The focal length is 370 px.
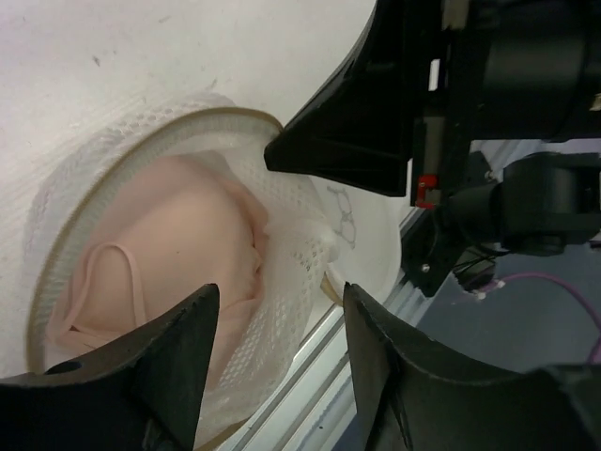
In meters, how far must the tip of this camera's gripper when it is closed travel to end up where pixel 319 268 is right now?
0.06

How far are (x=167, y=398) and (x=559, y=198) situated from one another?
0.33 meters

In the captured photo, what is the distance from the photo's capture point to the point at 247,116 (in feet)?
0.60

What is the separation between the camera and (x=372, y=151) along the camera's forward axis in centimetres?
17.2

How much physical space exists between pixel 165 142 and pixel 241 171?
66 mm

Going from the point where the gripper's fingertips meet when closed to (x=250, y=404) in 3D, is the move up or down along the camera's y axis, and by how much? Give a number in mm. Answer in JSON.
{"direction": "down", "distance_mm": 67}

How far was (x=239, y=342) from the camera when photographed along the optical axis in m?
0.22

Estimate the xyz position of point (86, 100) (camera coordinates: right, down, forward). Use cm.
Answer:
(-15.0, -8.8, 24.8)

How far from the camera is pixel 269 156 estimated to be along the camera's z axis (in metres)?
0.20

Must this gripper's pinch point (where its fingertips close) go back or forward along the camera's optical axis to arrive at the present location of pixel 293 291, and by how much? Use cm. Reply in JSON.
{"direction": "forward", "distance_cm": 6.4}

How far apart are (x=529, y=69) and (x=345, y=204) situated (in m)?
0.22

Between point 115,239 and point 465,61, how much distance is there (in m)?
0.20

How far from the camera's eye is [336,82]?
16.1cm

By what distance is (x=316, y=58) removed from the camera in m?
0.35

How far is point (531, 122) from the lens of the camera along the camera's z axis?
0.460 feet

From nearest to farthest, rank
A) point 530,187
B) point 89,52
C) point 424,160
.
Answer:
1. point 424,160
2. point 89,52
3. point 530,187

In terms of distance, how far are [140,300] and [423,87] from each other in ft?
0.62

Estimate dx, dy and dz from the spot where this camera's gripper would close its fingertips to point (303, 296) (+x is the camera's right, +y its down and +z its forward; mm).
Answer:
(7, 14, 60)

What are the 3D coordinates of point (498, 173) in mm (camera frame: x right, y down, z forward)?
(254, -73, 481)

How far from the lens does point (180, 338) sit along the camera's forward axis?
0.10m

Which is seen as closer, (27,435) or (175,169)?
(27,435)

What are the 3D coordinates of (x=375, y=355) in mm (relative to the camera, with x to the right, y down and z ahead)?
(18, 33, 94)

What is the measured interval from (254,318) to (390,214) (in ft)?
0.63

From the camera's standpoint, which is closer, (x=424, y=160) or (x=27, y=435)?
(x=27, y=435)

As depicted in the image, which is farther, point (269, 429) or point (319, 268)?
point (269, 429)

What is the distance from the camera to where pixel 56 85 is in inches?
9.41

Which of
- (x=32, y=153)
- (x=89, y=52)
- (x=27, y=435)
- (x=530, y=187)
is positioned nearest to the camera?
(x=27, y=435)
